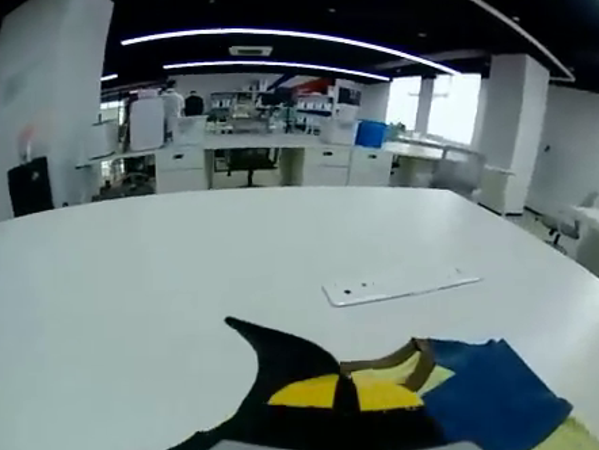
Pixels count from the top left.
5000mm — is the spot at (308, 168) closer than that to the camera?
yes
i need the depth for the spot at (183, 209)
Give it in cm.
approx. 72.3cm
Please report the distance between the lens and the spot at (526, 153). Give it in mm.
approx. 3337mm
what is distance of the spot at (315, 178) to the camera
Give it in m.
approx. 2.374m
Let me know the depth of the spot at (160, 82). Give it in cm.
approx. 488.4cm
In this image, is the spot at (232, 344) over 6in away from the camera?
yes
